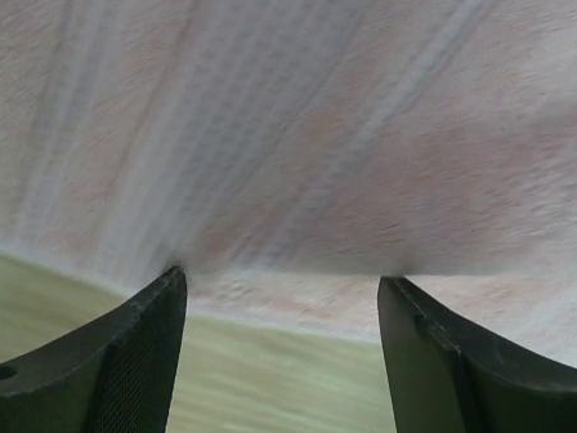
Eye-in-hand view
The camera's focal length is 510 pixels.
1. How far is the spot at (349,407) from me, looking through this camera? (Unit: millimetres) Reply in plain English.
I'd estimate 213 mm.
2. Need the farther of the spot at (496,360) and the spot at (472,103) from the camera. Reply in plain English.
Probably the spot at (472,103).
3. Is the spot at (508,294) nearer than 80 mm to the camera or not? (yes/no)
no
4. Measure the straight-line distance from the spot at (349,407) to the spot at (508,294). (Unit: millimetres) Reply in plain English.
approx 84 mm
5. Guess how far the spot at (316,86) is from the lens. (Unit: millimetres) Reply in plain English.
It's about 120 mm away.
6. distance from camera to the spot at (420,318)? (Unit: millimetres) Reply in plain English.
Close to 105 mm.
7. For this image, determine the depth of the spot at (460,213). (Unit: millimetres) Reply in plain English.
148 mm, roughly.
8. What is the direct line distance between the spot at (316,86) and the spot at (460,213)? (Unit: millimetres) Reply in plain English.
About 60 mm apart.
